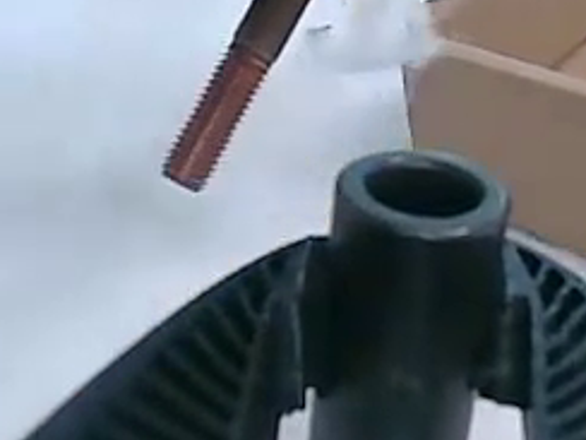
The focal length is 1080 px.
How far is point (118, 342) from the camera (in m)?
0.210
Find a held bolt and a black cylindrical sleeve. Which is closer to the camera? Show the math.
Held bolt: at (255, 63), depth ≈ 19.0 cm
Black cylindrical sleeve: at (402, 373), depth ≈ 11.7 cm
Depths: 11.7 < 19.0
Closer to the camera: black cylindrical sleeve
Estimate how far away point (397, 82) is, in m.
0.280
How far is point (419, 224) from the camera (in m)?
0.111
